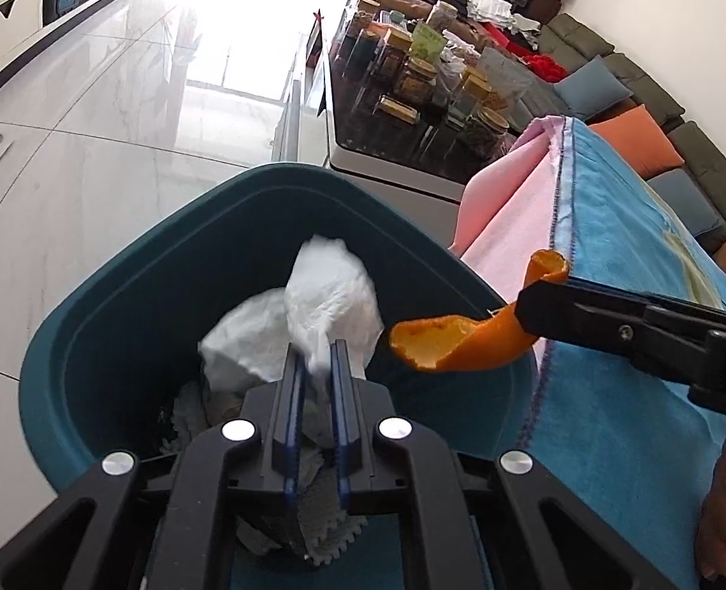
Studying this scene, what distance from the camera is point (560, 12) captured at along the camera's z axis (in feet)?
7.93

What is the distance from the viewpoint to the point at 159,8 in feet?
5.20

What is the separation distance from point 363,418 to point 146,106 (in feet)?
4.76

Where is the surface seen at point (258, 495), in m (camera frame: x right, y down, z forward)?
(-0.018, 0.038, 0.065)

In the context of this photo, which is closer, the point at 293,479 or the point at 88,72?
the point at 293,479

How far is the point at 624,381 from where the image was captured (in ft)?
0.43

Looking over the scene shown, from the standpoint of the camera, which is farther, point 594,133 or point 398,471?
point 594,133

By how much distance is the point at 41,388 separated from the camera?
97 mm

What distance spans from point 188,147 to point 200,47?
2.728 ft

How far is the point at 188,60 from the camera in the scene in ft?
4.53

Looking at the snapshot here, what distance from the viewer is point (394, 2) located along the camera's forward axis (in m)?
1.62

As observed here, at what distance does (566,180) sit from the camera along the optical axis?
0.24 meters

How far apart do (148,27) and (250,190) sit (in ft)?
6.76

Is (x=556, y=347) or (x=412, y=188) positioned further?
(x=412, y=188)

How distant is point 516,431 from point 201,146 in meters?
1.26

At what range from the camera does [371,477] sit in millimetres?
71

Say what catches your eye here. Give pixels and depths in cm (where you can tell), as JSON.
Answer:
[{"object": "teal plastic bin", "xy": [104, 351], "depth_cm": 13.8}, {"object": "crumpled white tissue", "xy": [332, 294], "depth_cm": 12.6}, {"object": "peel", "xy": [466, 339], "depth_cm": 13.9}, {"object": "pale tiled floor", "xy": [78, 173], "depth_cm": 85.8}, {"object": "blue towel", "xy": [623, 234], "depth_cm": 22.0}, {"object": "pink cloth", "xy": [510, 211]}]

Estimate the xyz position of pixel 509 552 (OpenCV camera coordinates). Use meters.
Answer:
(0.027, 0.046, 0.055)
